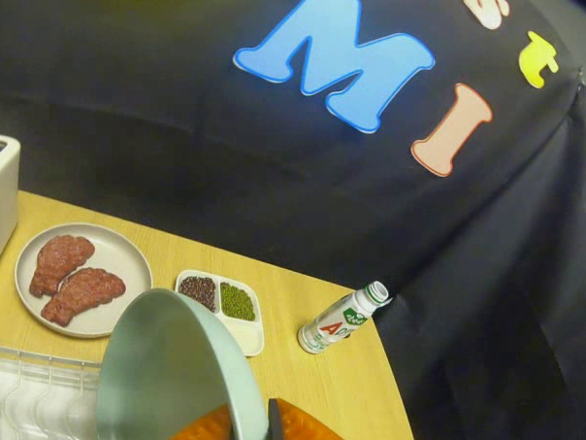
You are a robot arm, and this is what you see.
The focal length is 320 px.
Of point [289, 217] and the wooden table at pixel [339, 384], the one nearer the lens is the wooden table at pixel [339, 384].
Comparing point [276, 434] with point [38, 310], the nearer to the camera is point [276, 434].
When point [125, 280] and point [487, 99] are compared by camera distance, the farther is point [487, 99].
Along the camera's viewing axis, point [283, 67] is 50.2 centimetres out.
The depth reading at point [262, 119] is 56.8 centimetres.
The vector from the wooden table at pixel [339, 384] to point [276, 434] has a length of 50.7 centimetres.
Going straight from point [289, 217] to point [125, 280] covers 41.9 centimetres.
